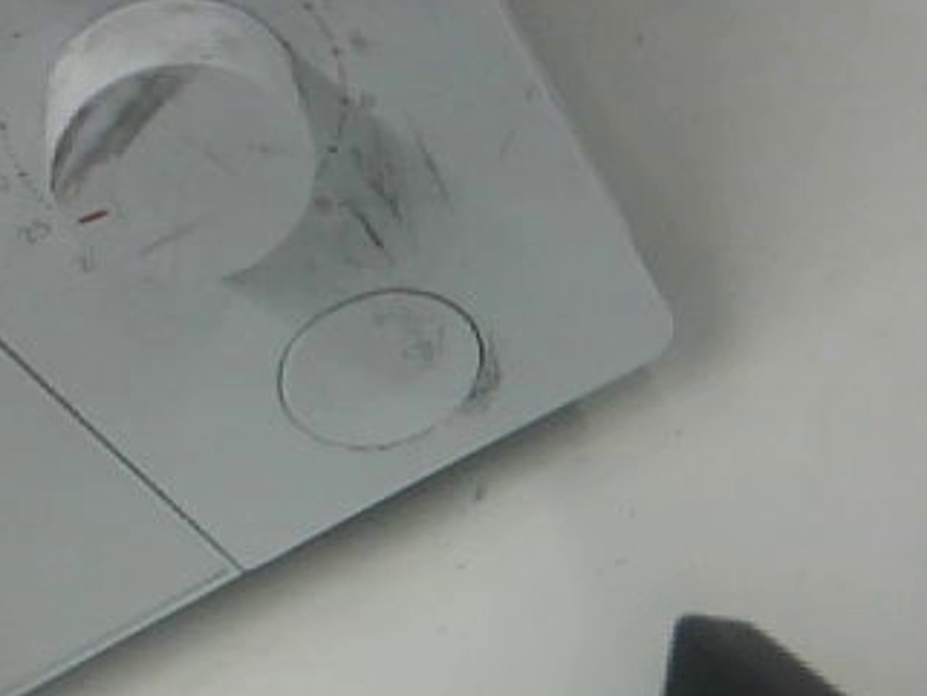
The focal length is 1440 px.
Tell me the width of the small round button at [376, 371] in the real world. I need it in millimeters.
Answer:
35 mm.
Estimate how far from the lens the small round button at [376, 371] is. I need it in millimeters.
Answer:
245 mm.
